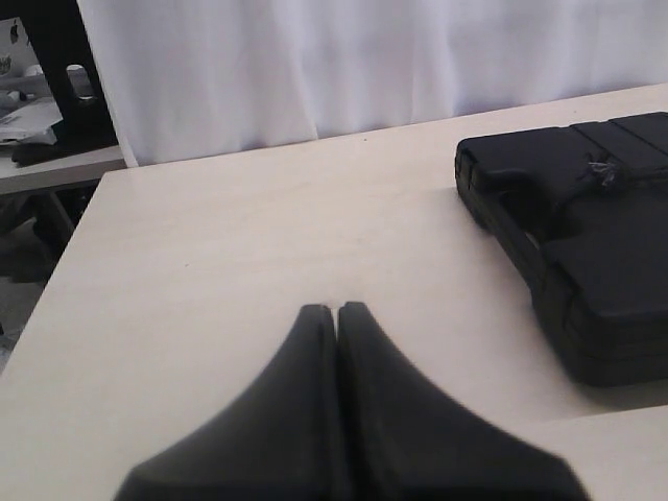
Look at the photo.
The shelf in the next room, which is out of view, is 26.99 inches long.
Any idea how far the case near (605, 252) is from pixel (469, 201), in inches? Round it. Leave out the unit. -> 7
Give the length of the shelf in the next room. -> 26.99 inches
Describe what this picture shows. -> A dark gripper points over a light-coloured tabletop with a black case on the right, a white curtain behind it and some dark equipment in the background on the left.
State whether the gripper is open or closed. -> The gripper is closed.
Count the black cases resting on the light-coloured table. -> There is one black case on the table.
